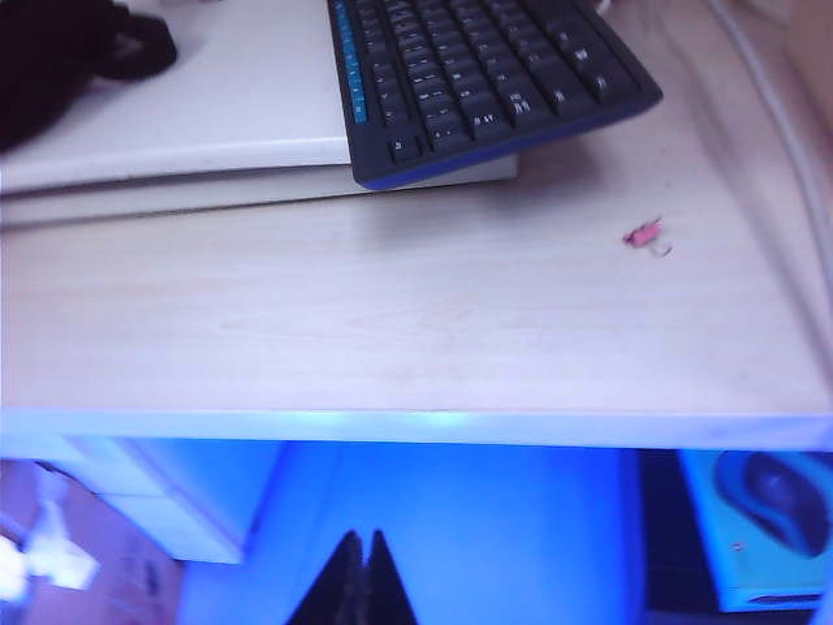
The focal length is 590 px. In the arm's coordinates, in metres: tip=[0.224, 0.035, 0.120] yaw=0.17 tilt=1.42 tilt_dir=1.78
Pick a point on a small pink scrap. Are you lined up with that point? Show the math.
Small pink scrap: at (644, 237)
Where the gripper would land, going straight down: below the image
Offset right in the image ≈ 0.097 m
Offset up in the image ≈ 0.208 m
Image right, in the arm's axes = (cos(yaw), sin(yaw)) = (cos(0.17), sin(0.17)) = (0.986, 0.169)
Image up, in the arm's axes = (-sin(yaw), cos(yaw)) = (-0.169, 0.986)
Move = offset right × image right + offset up × image up = 0.097 × (0.986, 0.169) + 0.208 × (-0.169, 0.986) = (0.060, 0.221) m
Target = tip + move = (0.224, 0.035) + (0.060, 0.221) = (0.284, 0.256) m
Distance to move = √(0.060² + 0.221²) = 0.229 m
Lined up (within 0.02 m)? 0.229 ≥ 0.02, so no
